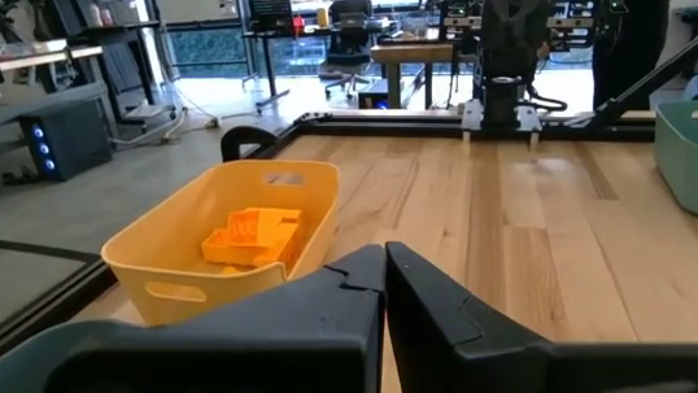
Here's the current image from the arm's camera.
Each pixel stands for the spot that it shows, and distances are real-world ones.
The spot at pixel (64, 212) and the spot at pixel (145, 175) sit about 57 centimeters from each other.
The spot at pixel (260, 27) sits 414 centimeters from the camera.
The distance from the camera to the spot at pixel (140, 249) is 34 centimeters.
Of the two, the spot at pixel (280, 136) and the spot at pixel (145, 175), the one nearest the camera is the spot at pixel (280, 136).
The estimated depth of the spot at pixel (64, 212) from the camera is 250 centimeters.
